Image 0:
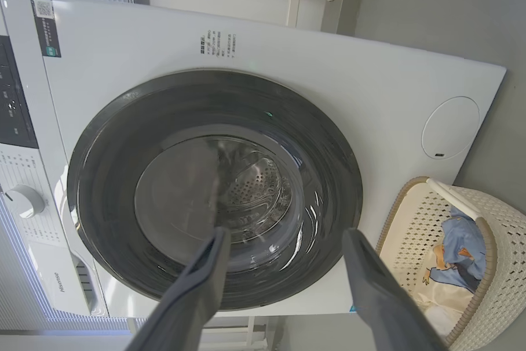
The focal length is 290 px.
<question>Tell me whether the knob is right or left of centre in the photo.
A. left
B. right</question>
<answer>A</answer>
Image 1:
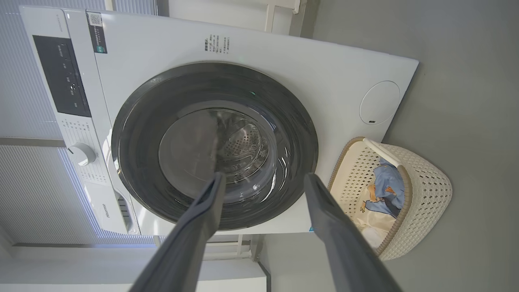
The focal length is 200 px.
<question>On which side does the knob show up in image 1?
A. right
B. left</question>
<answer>B</answer>
